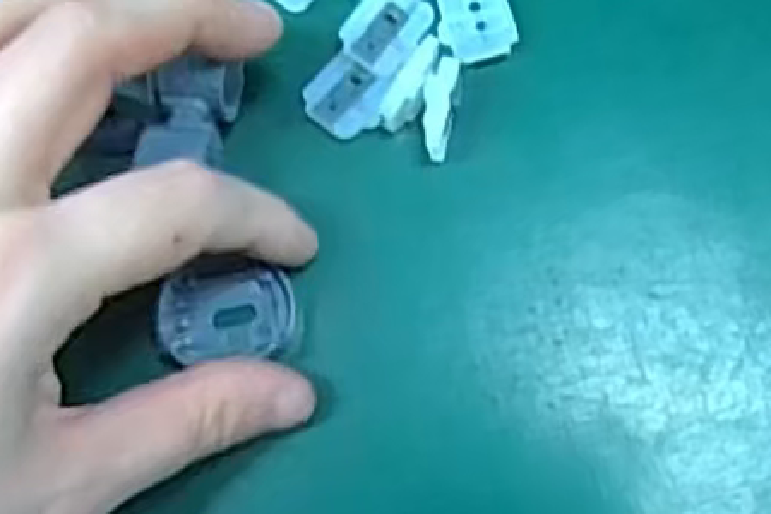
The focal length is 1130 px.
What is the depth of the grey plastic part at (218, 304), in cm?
24.5
